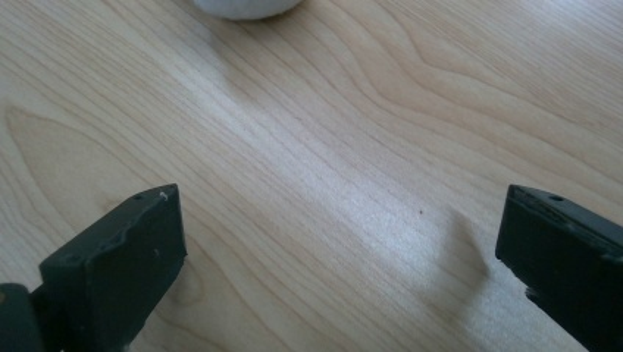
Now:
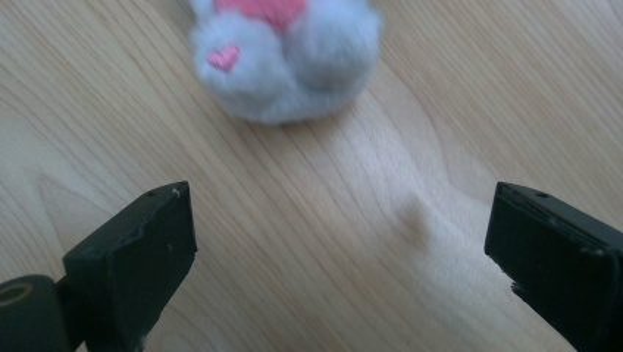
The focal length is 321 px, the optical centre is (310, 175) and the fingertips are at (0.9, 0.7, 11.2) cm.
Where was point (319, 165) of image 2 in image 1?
[312, 78]
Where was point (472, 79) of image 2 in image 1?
out of view
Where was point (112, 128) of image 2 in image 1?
[84, 57]
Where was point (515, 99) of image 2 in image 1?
out of view
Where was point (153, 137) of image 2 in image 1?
[127, 61]
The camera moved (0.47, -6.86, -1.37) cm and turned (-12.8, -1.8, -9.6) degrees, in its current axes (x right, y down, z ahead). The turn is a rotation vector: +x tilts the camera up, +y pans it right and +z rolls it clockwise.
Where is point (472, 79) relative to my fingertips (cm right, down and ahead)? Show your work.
Same point in image 1: out of view, so can't triangulate
Depth: about 13.1 cm
Right of the camera = (x - centre x) * depth / focal length = (472 - 310) * 13.1 / 321 = 6.6 cm
Down from the camera = (y - centre y) * depth / focal length = (79 - 175) * 13.1 / 321 = -3.9 cm
From the fingertips = (right, down, depth) - fingertips = (6.6, -3.9, 13.1) - (0.9, 0.7, 11.2) = (5.7, -4.6, 1.9) cm
Between the fingers? no
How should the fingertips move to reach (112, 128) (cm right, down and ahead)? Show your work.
Same point in image 1: (84, 57)
Lens distortion: small
Without the rotation = (84, 57) rotated by (12.8, 1.8, 9.6) degrees = (102, -71)
Parallax in y = -71 - 128 = -199 px
Pixels from centre = -71 - 175 = -246 px
Depth = (focal length * move down - pixels from centre * move ahead) / parallax = (321 * (-6.86) - (-246) * (-1.37)) / (-199) = (-2202.06 - 337.02) / (-199) = -2539.08 / (-199) = 12.8 cm
Right of the camera = (x - centre x) * depth / focal length = (112 - 310) * 12.8 / 321 = -7.9 cm
Down from the camera = (y - centre y) * depth / focal length = (128 - 175) * 12.8 / 321 = -1.9 cm
From the fingertips = (right, down, depth) - fingertips = (-7.9, -1.9, 12.8) - (0.9, 0.7, 11.2) = (-8.8, -2.6, 1.6) cm
Between the fingers? no
